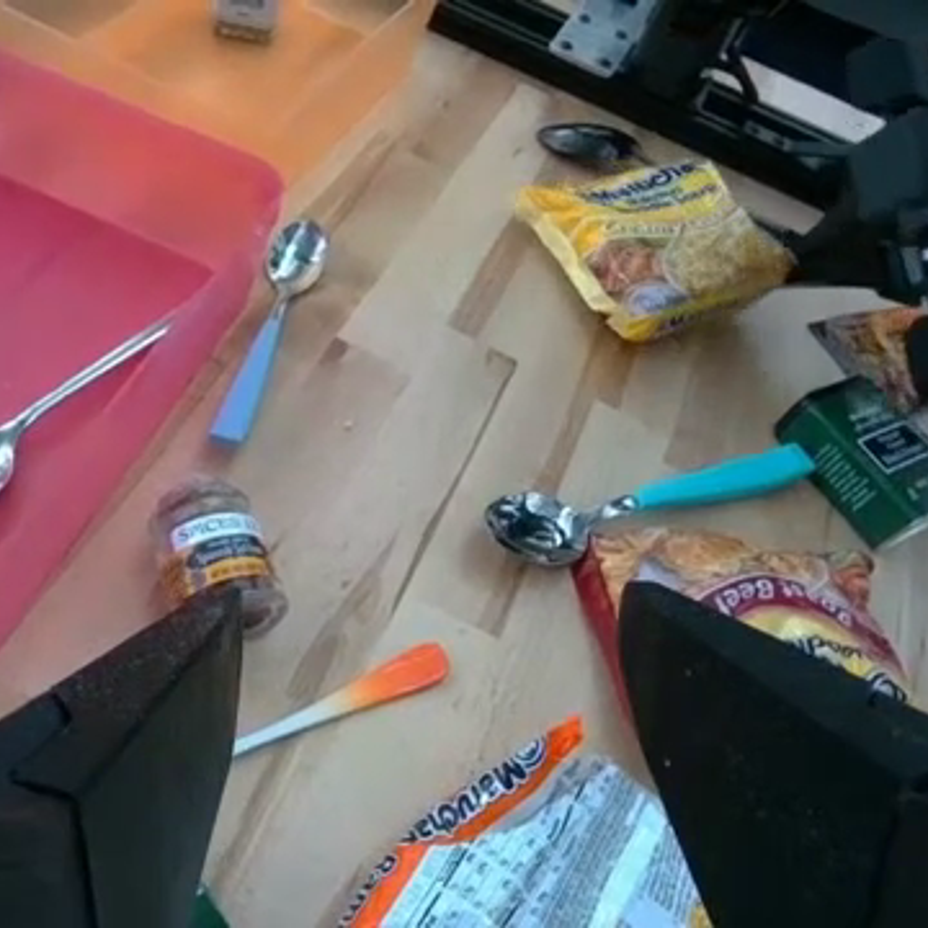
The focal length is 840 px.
Operator: Determine the vertical component, in the gripper camera image, of the yellow noodle packet at (668, 259)'s offset from the gripper's pointing line. [centimetres]
Robot: up: 0.9
Operator: how far forward must the claw go to be level with the yellow noodle packet at (668, 259)
[centimetres]
Robot: 37.9
Operator: What side-to-side motion aligns the claw with the yellow noodle packet at (668, 259)? [centimetres]
Robot: right: 16.1
